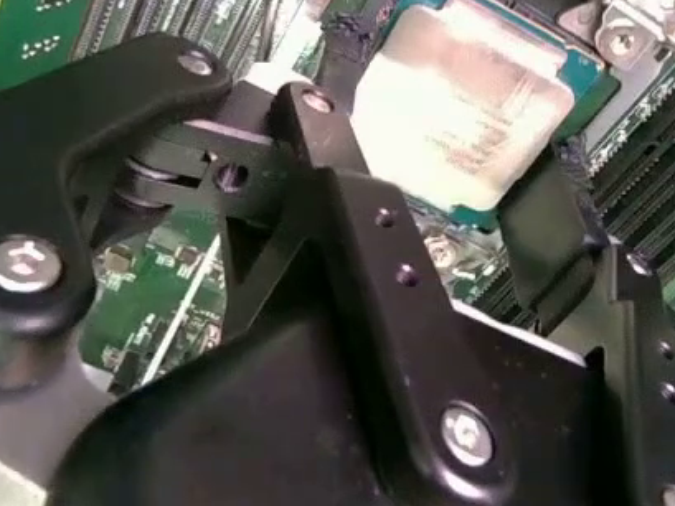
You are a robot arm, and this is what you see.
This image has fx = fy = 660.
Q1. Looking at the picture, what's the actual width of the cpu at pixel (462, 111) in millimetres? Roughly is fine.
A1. Around 40 mm, I'd say.

